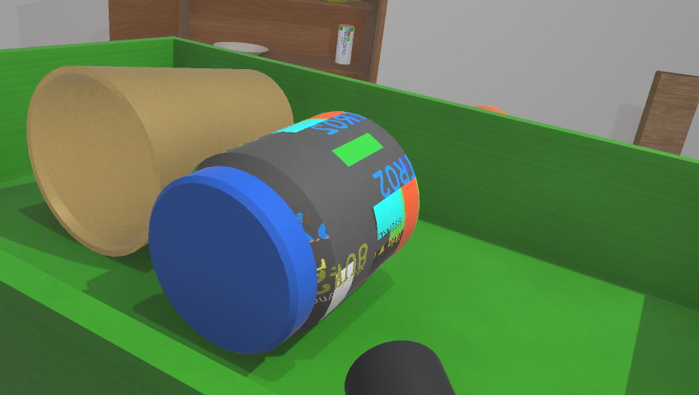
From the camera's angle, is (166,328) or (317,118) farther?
(317,118)

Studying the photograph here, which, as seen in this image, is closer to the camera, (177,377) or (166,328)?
(177,377)

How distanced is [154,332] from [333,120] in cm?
15.2

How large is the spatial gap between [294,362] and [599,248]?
179mm

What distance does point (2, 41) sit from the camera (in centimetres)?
266.7

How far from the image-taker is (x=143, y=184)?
0.322 meters

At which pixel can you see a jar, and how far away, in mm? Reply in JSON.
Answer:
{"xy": [282, 229], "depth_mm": 190}

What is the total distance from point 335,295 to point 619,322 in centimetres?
14.8

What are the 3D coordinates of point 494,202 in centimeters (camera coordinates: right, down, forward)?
(8.1, 0.3, 33.4)

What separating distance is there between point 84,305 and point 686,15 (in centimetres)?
345.3

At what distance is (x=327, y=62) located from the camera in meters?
2.082

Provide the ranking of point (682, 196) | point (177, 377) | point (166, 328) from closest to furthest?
point (177, 377), point (166, 328), point (682, 196)

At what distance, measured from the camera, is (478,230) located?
343mm

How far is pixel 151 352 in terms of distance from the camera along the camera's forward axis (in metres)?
0.109

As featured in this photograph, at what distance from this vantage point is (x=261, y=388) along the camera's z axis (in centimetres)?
10.4

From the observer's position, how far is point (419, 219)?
0.360 m

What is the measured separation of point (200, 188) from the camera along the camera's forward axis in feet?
0.647

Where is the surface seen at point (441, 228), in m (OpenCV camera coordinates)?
(0.054, 0.018, 0.351)
